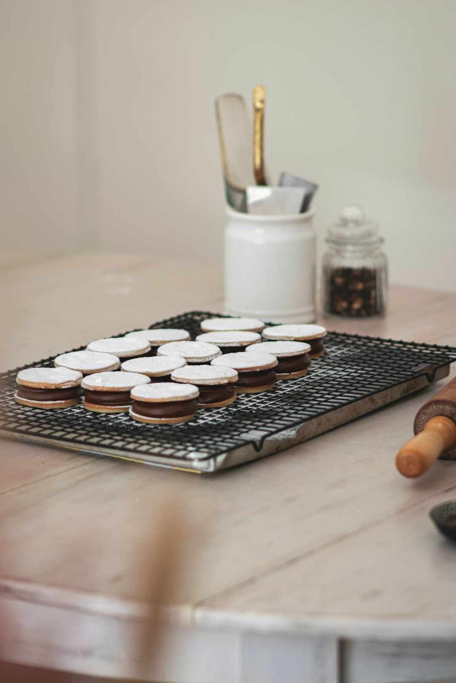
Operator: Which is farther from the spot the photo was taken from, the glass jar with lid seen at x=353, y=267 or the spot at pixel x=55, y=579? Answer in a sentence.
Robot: The glass jar with lid seen at x=353, y=267 lies farther out.
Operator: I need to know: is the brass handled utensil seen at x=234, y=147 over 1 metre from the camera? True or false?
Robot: True
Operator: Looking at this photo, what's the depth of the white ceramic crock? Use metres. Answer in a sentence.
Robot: It's about 1.65 metres away.
